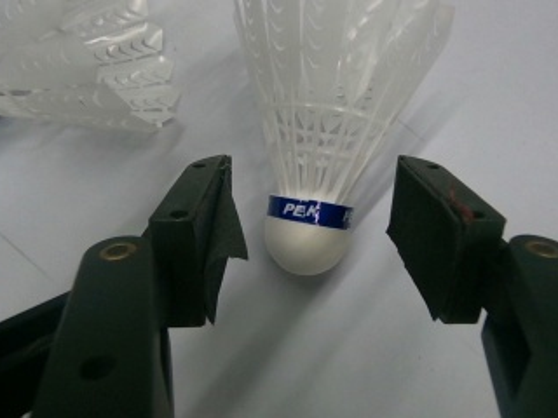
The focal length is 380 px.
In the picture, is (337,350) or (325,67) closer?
(325,67)

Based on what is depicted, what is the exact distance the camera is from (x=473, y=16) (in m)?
0.16

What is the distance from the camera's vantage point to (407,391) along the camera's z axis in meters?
0.12

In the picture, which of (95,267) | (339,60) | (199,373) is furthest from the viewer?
(199,373)

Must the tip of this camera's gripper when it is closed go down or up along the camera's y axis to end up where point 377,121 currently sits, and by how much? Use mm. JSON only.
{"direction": "up", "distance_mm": 19}

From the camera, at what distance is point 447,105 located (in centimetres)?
14.5

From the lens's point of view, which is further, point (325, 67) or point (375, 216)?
point (375, 216)

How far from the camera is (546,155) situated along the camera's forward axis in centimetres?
14.3

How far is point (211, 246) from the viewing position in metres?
0.09

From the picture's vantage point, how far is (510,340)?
0.214 ft

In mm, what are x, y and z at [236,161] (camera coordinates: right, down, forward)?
(-15, -17, 133)

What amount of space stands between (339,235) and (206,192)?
0.04 metres

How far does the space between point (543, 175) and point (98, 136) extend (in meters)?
0.16

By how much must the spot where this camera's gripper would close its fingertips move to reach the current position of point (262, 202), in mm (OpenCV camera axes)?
(-15, 2, 23)

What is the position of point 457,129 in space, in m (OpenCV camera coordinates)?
(0.069, -0.031, 0.143)

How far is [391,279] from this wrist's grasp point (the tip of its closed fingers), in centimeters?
4.5

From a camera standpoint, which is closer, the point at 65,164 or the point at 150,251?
the point at 150,251

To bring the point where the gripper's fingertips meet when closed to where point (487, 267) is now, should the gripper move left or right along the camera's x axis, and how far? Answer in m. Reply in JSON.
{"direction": "right", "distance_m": 0.033}

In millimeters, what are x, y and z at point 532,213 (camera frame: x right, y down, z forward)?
(95, 2, 137)

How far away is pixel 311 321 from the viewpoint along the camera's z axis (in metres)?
0.12

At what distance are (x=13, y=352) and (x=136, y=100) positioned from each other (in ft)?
0.30

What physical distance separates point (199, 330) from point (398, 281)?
0.07 metres

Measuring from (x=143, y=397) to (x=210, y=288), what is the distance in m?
0.04

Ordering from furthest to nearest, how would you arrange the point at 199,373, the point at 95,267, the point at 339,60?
the point at 199,373
the point at 339,60
the point at 95,267

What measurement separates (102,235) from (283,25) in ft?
0.28

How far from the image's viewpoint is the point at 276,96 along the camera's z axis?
0.10m

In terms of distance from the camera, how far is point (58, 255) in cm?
12.2
